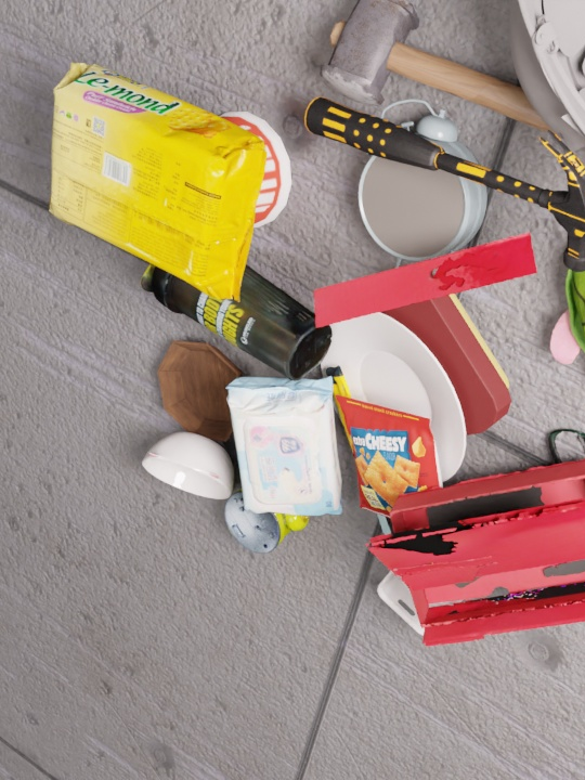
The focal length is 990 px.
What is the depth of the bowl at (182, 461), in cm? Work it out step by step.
Edge pixels: (146, 453), (233, 485)
Physical span across the line of sight ≈ 11.4 cm
Span in pixels = √((233 − 146)² + (485 − 453)²) = 93 px
Depth = focal length × physical span / span in pixels = 990 × 11.4 / 93 = 121.4 cm
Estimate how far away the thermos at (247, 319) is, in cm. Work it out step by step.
Edge pixels: (149, 266), (319, 364)
Physical span across the line of sight ≈ 21.3 cm
Span in pixels = √((319 − 149)² + (364 − 266)²) = 196 px
Depth = focal length × physical span / span in pixels = 990 × 21.3 / 196 = 107.6 cm
